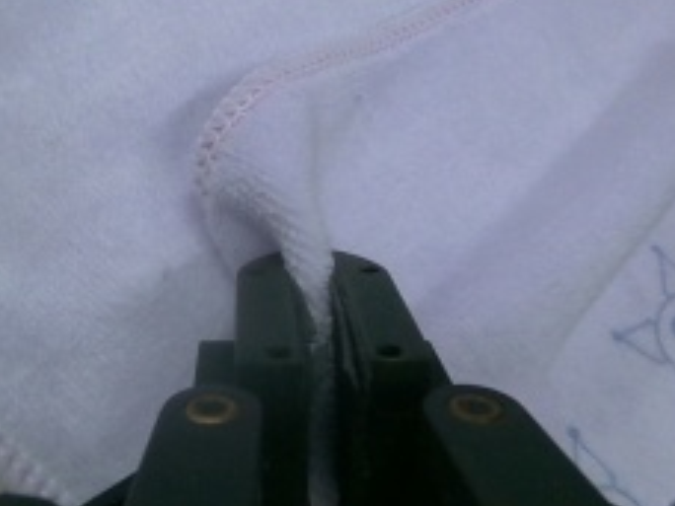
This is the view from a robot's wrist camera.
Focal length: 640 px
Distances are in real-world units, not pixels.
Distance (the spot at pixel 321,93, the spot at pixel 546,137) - 68 mm
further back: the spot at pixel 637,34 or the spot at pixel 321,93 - the spot at pixel 637,34
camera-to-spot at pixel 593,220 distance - 159 mm
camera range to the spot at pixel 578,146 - 179 mm
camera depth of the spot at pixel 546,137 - 177 mm
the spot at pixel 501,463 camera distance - 64 mm
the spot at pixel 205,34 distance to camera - 135 mm
